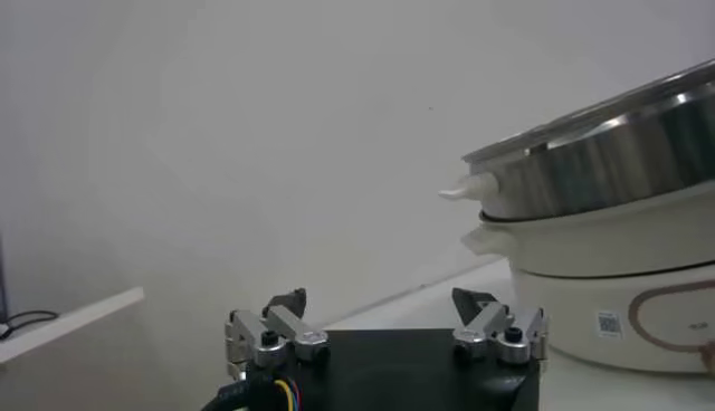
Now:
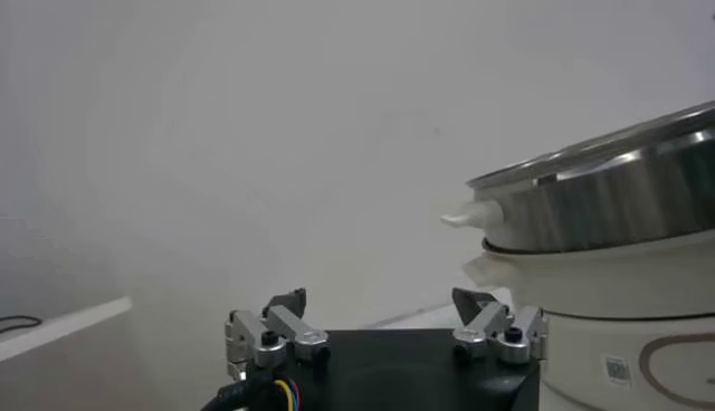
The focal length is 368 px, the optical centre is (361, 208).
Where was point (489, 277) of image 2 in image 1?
[487, 246]
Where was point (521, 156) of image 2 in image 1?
[514, 130]
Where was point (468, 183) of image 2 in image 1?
[464, 158]
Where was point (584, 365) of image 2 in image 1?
[579, 322]
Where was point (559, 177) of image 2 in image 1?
[550, 145]
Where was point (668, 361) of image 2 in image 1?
[654, 311]
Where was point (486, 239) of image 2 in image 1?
[483, 211]
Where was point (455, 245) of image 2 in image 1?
[453, 220]
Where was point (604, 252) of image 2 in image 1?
[595, 214]
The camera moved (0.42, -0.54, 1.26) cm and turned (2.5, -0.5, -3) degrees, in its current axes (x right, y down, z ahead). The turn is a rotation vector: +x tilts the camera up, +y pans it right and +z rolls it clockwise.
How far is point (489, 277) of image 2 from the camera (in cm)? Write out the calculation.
Same point in image 1: (487, 246)
Lens distortion: small
Without the rotation = (487, 246) rotated by (-2.5, 0.5, 3) degrees = (489, 269)
Parallax in y = 269 - 277 = -8 px, too small to triangulate
Depth by eye ≈ 34.8 cm
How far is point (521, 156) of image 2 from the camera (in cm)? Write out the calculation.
Same point in image 1: (514, 130)
Lens distortion: small
Without the rotation = (514, 130) rotated by (-2.5, 0.5, 3) degrees = (520, 155)
Parallax in x = 520 - 521 = -1 px, too small to triangulate
Depth by eye ≈ 69.8 cm
